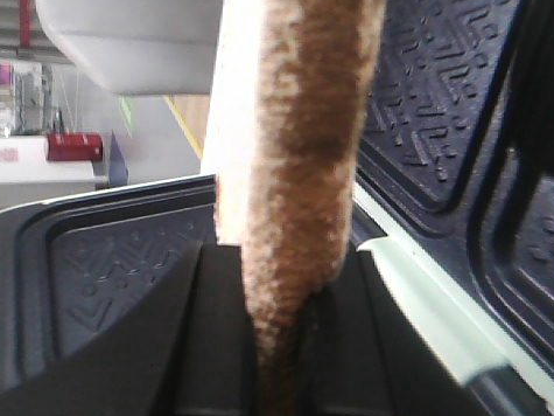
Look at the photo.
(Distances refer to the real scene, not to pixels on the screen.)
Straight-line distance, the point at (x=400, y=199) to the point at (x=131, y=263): 12.7 centimeters.
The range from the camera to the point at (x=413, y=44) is 25.7 centimeters.
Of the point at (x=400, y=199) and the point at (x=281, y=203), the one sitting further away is the point at (x=400, y=199).
